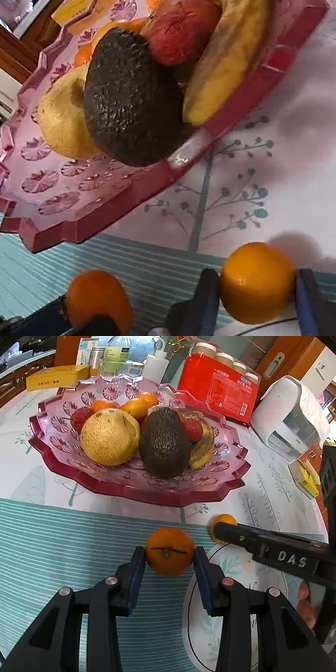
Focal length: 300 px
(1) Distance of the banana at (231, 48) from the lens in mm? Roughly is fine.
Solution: 134 millimetres.
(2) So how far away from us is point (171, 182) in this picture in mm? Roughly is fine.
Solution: 94 millimetres.
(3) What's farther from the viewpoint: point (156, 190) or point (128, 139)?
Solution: Point (128, 139).
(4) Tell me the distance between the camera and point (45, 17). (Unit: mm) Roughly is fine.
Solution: 1218 millimetres.
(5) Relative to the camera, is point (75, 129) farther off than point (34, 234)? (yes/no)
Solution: Yes.
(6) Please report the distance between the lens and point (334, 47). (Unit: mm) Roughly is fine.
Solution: 162 millimetres.
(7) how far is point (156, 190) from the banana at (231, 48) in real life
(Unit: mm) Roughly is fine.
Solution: 80 millimetres.
